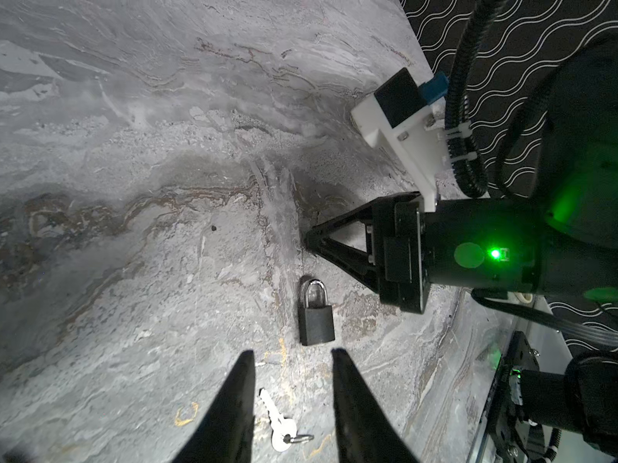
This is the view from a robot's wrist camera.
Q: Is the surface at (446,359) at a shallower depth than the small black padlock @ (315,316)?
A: no
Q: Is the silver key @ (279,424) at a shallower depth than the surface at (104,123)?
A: no
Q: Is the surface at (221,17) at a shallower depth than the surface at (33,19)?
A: no
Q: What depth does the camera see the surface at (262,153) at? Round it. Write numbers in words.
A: twenty-four centimetres
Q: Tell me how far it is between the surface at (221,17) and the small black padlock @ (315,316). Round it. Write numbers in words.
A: twenty-nine centimetres
